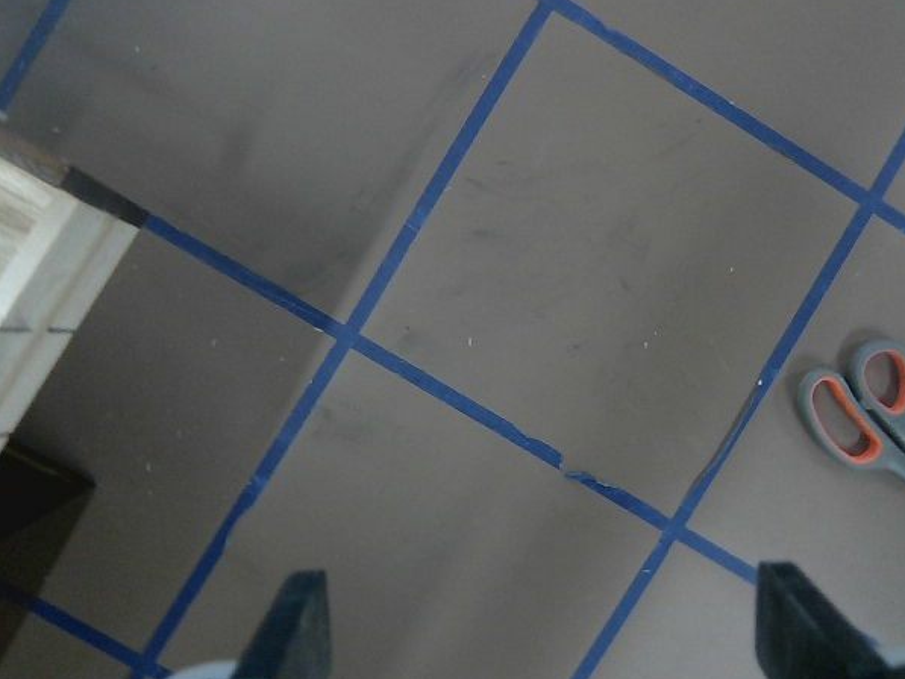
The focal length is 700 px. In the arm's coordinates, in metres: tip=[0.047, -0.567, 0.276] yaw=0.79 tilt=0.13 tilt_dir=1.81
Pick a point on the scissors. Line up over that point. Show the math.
Scissors: at (892, 444)
Spot straight below the gripper: (477, 425)
Error right in the image ≈ 0.258 m
Error up in the image ≈ -0.017 m
Image right, in the arm's axes = (cos(yaw), sin(yaw)) = (cos(0.79), sin(0.79)) = (0.704, 0.710)
Image up, in the arm's axes = (-sin(yaw), cos(yaw)) = (-0.710, 0.704)
Move = error right · image right + error up · image up = 0.258 · (0.704, 0.710) + (-0.017) · (-0.710, 0.704) = (0.194, 0.171) m
Target = tip + move = (0.047, -0.567) + (0.194, 0.171) = (0.241, -0.396) m
Distance to move = √(0.194² + 0.171²) = 0.259 m
Lined up to begin with (within 0.02 m)? 0.259 ≥ 0.02, so no
